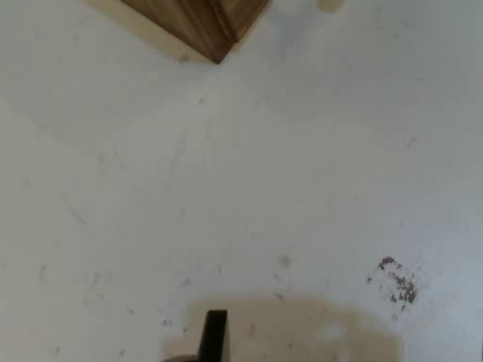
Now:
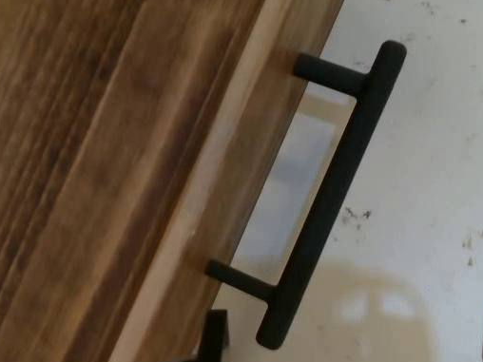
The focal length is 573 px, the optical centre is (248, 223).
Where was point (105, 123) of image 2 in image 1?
out of view
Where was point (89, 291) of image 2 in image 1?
out of view
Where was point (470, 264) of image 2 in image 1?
out of view
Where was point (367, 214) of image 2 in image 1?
out of view
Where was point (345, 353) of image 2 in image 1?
[394, 32]
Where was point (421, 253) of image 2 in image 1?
out of view
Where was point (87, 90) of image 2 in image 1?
out of view
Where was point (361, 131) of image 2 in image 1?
out of view
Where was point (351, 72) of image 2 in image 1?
out of view
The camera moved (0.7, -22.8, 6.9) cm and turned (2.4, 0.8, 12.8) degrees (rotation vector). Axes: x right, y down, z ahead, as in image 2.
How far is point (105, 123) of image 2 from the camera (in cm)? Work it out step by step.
In image 1: out of view, so can't triangulate
Depth by eye ≈ 27.3 cm
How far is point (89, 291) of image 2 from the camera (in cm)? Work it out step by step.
In image 1: out of view, so can't triangulate
Depth by eye ≈ 26.5 cm
